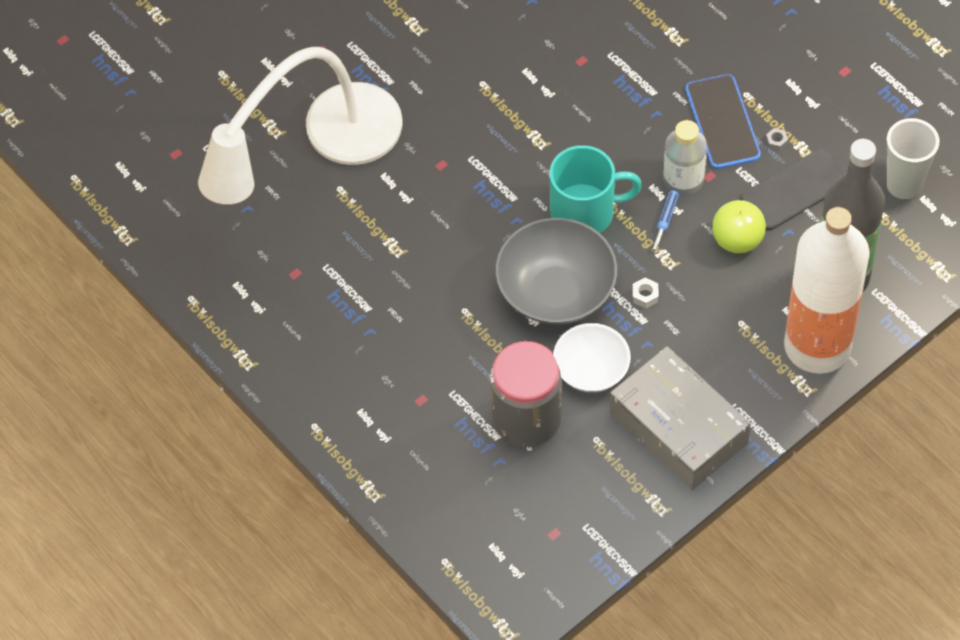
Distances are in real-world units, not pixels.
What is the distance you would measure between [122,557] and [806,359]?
127.0 cm

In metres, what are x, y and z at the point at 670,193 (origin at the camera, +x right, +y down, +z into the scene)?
(0.257, -0.171, 3.783)

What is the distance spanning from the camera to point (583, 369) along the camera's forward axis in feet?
12.016

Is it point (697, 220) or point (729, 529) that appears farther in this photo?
point (729, 529)

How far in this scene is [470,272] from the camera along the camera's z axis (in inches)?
147.44

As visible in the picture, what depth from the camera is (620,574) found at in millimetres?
3519

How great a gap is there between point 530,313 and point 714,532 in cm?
81.9

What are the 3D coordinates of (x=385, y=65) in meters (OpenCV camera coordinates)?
(-0.132, -0.355, 3.917)

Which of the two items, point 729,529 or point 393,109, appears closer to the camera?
point 393,109

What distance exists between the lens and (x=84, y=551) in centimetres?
438.3

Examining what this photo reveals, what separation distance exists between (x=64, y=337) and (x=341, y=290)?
977 millimetres

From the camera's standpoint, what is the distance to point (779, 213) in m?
3.770

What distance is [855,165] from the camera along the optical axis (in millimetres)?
3481

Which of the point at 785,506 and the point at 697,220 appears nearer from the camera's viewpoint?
the point at 697,220

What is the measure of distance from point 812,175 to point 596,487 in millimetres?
553

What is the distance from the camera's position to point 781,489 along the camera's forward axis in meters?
4.408

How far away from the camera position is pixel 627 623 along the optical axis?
430.0 centimetres

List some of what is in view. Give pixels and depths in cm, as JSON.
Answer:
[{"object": "screwdriver", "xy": [666, 215], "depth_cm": 376.6}, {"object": "box", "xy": [679, 418], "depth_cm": 356.4}]
